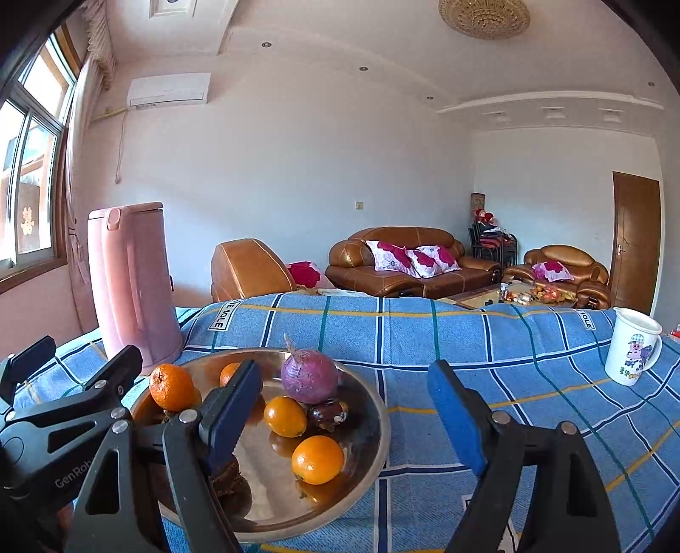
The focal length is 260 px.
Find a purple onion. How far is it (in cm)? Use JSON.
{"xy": [308, 373], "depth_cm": 21.0}
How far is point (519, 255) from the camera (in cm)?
345.3
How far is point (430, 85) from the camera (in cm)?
250.0
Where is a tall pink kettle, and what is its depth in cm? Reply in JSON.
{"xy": [126, 238], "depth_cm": 19.7}
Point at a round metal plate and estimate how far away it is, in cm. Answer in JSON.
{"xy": [287, 507], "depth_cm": 13.6}
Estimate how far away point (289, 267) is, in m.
2.04
